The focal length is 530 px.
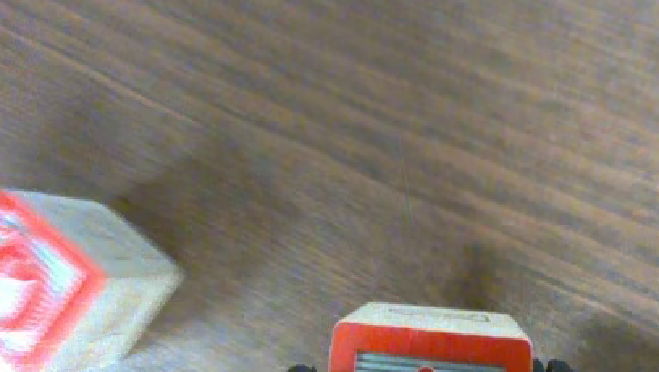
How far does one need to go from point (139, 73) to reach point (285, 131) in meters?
0.045

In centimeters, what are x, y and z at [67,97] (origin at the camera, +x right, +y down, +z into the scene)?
(-7.2, -2.4, 15.6)

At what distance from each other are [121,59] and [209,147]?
3.7 centimetres

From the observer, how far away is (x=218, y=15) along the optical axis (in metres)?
0.148

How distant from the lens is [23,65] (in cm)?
16.0

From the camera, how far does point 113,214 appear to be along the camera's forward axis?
0.144 m

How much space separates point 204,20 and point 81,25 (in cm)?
3.7

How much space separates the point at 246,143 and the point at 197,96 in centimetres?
1.9

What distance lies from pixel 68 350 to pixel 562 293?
0.111 metres

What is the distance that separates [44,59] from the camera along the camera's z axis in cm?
15.9

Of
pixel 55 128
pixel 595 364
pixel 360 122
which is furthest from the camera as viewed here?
pixel 55 128

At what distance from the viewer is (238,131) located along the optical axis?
0.142 metres

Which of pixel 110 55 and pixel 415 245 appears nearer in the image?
pixel 415 245

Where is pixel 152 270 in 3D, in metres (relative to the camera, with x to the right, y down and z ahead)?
(-0.042, 0.020, 0.131)

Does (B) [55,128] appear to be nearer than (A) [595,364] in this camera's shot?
No

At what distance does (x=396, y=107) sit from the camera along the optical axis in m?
0.133

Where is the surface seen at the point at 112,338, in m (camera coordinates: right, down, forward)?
(-0.051, 0.037, 0.131)

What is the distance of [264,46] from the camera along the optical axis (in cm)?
14.4

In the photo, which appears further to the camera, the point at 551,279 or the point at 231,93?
the point at 231,93

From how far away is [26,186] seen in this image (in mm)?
155

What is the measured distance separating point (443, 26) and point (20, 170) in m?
0.122

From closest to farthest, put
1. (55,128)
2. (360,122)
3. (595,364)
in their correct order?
(595,364) → (360,122) → (55,128)

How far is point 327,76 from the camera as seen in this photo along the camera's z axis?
0.139 meters
